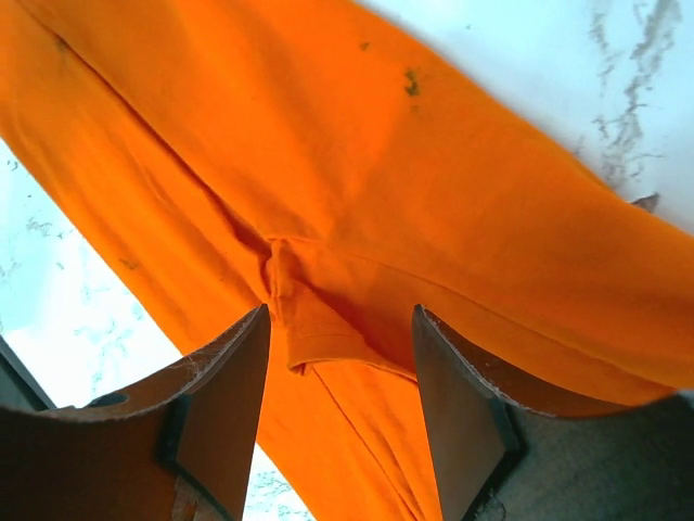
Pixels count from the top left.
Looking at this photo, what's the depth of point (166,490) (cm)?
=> Approximately 6.6 cm.
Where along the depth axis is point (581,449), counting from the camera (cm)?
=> Close to 4.7 cm.
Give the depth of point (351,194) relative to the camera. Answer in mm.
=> Estimated at 180 mm.
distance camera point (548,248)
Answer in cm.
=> Point (548,248) sits about 14.3 cm away.
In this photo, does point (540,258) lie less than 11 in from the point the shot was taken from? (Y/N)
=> Y
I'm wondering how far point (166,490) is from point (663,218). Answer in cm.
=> roughly 15.7 cm
